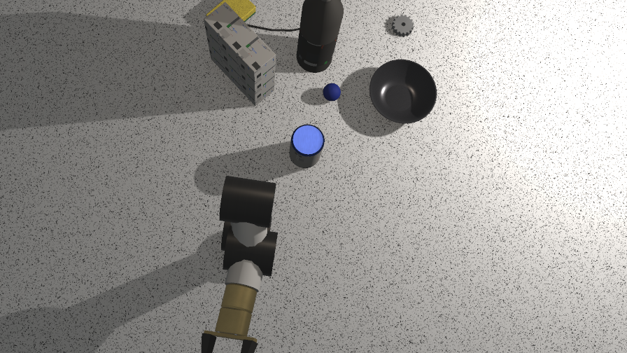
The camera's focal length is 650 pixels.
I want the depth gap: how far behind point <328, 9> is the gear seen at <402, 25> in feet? 1.0
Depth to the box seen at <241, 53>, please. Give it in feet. 4.4
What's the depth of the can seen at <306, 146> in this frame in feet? 4.7
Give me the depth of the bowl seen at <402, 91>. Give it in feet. 5.2
